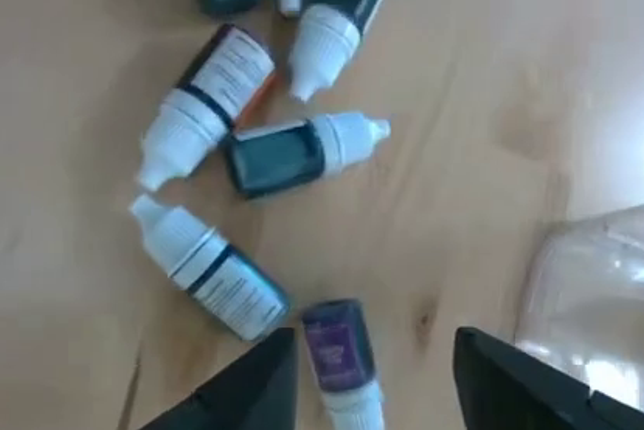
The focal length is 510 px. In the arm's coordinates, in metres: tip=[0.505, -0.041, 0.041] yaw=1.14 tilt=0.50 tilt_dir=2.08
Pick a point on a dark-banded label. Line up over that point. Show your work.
Dark-banded label: at (210, 272)
Going straight down, the gripper lands at: (341, 342)
Error right in the image ≈ -0.036 m
Error up in the image ≈ 0.019 m
Image right, in the arm's axes = (cos(yaw), sin(yaw)) = (cos(1.14), sin(1.14)) = (0.418, 0.909)
Image up, in the arm's axes = (-sin(yaw), cos(yaw)) = (-0.909, 0.418)
Move = error right × image right + error up × image up = -0.036 × (0.418, 0.909) + 0.019 × (-0.909, 0.418) = (-0.032, -0.025) m
New position = tip + move = (0.505, -0.041) + (-0.032, -0.025) = (0.473, -0.066) m
Distance to move = √((-0.032)² + (-0.025)²) = 0.041 m
Lined up already (within 0.02 m)? 0.041 ≥ 0.02, so no
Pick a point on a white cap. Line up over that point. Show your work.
White cap: at (356, 416)
Going straight down, the gripper lands at: (341, 342)
Error right in the image ≈ 0.006 m
Error up in the image ≈ -0.023 m
Image right, in the arm's axes = (cos(yaw), sin(yaw)) = (cos(1.14), sin(1.14)) = (0.418, 0.909)
Image up, in the arm's axes = (-sin(yaw), cos(yaw)) = (-0.909, 0.418)
Move = error right × image right + error up × image up = 0.006 × (0.418, 0.909) + (-0.023) × (-0.909, 0.418) = (0.023, -0.004) m
New position = tip + move = (0.505, -0.041) + (0.023, -0.004) = (0.528, -0.045) m
Distance to move = √(0.023² + (-0.004)²) = 0.023 m
Lined up already (within 0.02 m)? 0.023 ≥ 0.02, so no
